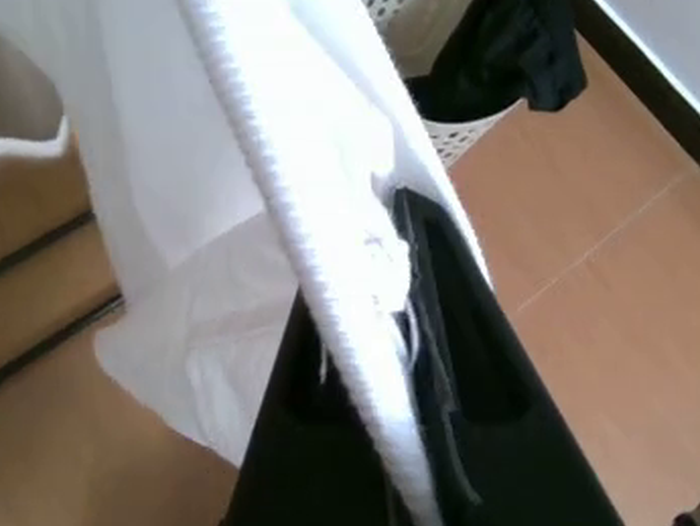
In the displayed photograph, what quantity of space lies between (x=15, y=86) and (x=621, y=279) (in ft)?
3.936

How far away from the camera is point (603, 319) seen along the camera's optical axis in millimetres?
1353

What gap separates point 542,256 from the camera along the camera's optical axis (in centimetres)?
138.3

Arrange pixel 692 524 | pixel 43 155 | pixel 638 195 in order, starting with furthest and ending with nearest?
pixel 638 195
pixel 43 155
pixel 692 524

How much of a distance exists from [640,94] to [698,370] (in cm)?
66.2

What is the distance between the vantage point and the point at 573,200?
4.762 ft

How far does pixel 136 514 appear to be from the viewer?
41.65 inches

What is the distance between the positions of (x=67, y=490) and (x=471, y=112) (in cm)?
94.1

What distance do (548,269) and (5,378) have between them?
1.038m

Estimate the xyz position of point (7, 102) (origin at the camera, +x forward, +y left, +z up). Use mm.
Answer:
(1084, 568, 266)

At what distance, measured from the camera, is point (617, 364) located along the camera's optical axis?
4.338 feet

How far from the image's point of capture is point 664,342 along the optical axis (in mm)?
1360

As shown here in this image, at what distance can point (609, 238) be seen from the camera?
1.430 m

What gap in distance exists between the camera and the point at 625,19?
4.969ft

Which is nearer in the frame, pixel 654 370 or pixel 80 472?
pixel 80 472

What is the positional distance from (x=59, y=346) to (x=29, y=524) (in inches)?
11.29

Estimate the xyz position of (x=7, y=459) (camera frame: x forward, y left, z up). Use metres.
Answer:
(1.055, 0.550, -0.316)

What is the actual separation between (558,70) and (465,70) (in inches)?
6.34

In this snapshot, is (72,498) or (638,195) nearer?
(72,498)

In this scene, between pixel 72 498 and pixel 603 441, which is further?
pixel 603 441

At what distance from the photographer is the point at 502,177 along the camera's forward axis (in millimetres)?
1444

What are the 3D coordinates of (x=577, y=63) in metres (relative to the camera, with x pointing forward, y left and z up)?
(1.160, -0.396, 0.347)

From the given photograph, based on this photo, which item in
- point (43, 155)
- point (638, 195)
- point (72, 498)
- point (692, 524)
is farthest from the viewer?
point (638, 195)
